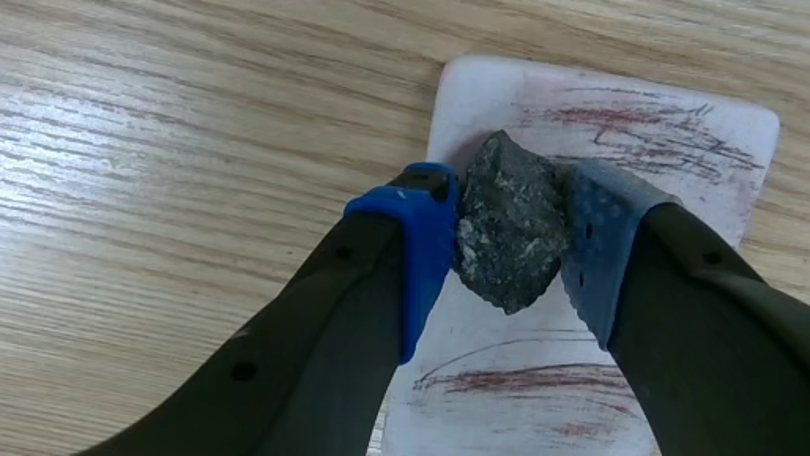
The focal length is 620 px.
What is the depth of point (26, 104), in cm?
13.6
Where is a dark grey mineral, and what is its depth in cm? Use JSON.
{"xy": [512, 242], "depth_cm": 12.7}
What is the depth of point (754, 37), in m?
0.120
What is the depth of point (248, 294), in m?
0.152
